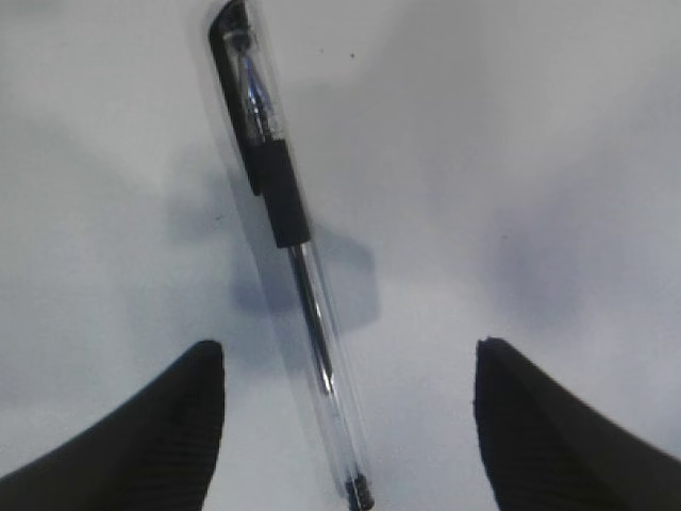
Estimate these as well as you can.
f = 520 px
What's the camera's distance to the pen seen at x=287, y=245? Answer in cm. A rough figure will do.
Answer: 15
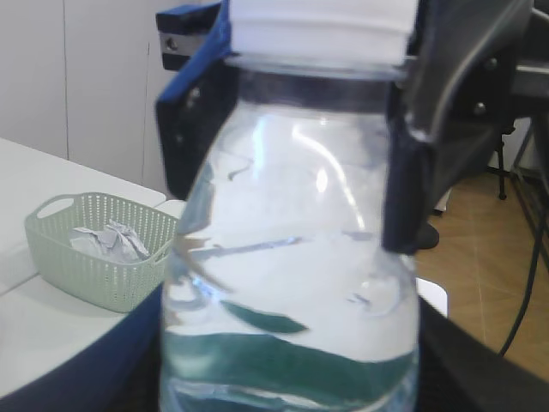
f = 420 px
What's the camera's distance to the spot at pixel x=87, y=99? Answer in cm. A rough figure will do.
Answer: 144
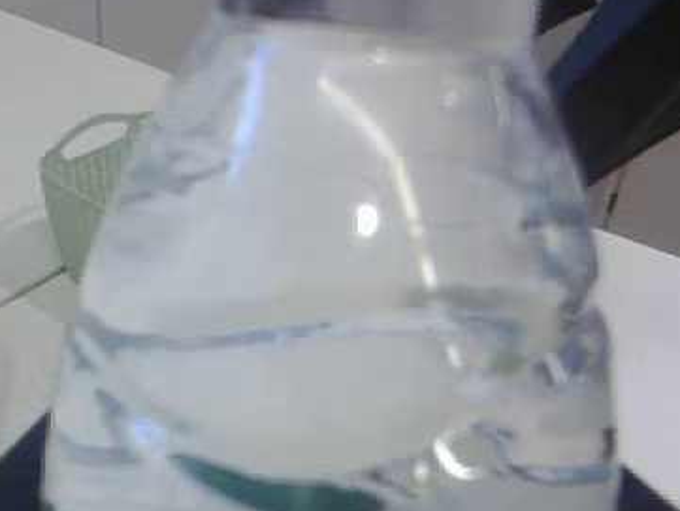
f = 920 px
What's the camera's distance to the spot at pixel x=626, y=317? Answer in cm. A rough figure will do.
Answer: 73
